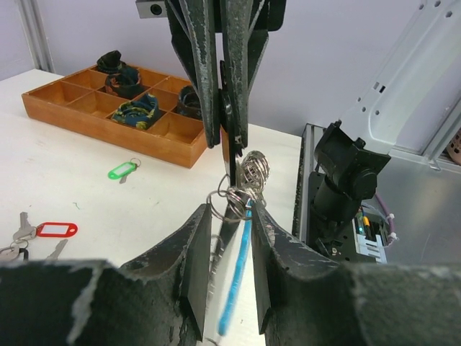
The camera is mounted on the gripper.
Which way should the red-tagged key at (58, 230) slide to get closer to the centre of the photo, left or right? Answer: right
For the shortest reach from an image edge to the silver key at (61, 244), should the arm enter from the right or left edge? Answer: left
Which way should the red-tagged key at (58, 230) be pushed to move it toward the middle of the photo, left or right? Answer: right
